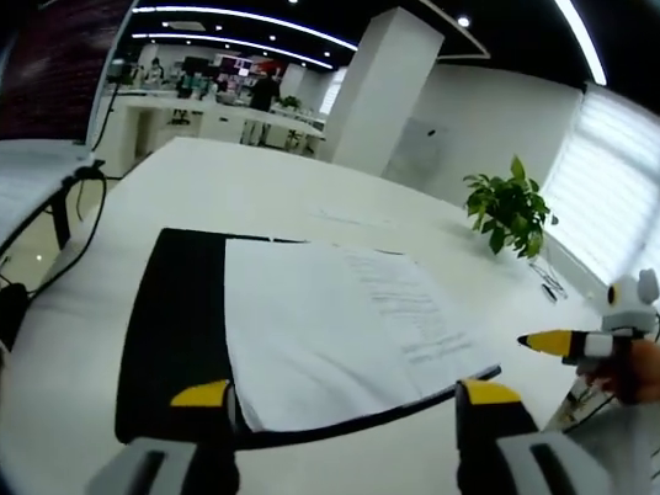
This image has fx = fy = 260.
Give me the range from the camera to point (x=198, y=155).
70.2 centimeters.
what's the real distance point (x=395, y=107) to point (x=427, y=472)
316.4 centimeters.
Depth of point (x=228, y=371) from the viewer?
20.7 centimeters.
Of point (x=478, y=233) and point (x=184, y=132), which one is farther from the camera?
Point (x=184, y=132).
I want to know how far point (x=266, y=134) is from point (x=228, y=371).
497.3 centimeters.
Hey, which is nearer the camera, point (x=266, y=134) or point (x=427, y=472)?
Point (x=427, y=472).
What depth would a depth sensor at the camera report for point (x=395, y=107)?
263.9 centimeters.
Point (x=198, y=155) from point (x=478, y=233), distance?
119.2 centimeters.
